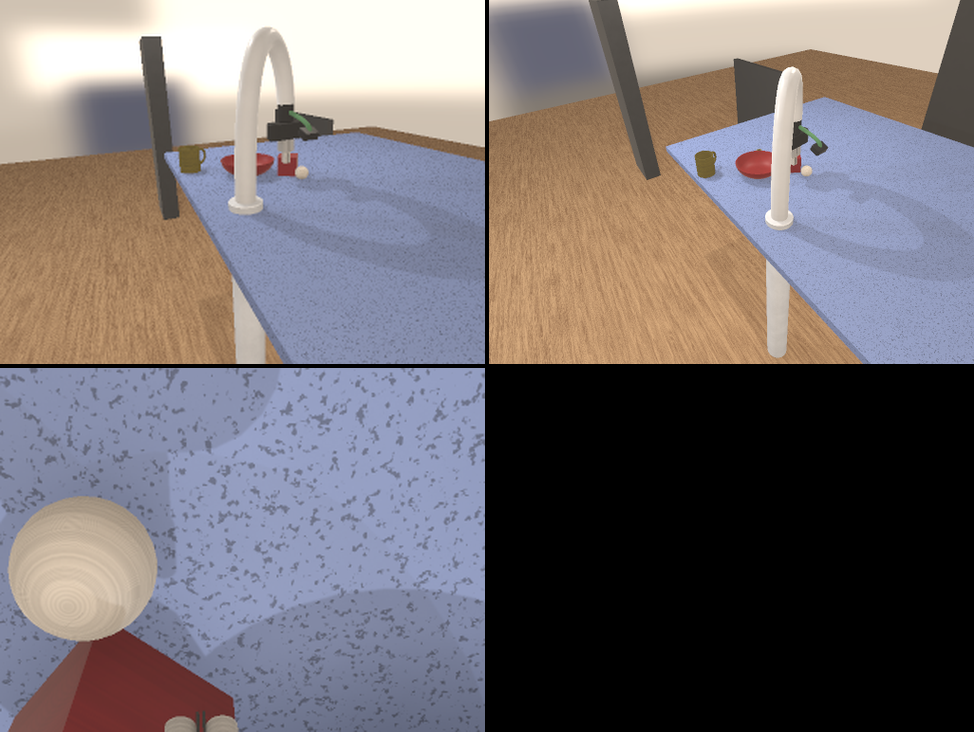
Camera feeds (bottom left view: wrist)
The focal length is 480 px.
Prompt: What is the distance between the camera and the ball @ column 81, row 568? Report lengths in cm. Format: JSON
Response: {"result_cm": 12.0}

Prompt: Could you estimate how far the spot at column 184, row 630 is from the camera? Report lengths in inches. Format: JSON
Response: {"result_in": 7.0}

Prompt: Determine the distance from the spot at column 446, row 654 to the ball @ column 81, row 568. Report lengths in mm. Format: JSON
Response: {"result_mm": 144}

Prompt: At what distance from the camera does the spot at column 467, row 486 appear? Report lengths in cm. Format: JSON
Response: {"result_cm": 16.3}

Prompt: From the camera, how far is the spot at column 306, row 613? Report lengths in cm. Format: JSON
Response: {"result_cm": 17.9}

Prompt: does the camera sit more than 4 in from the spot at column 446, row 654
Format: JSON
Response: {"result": true}

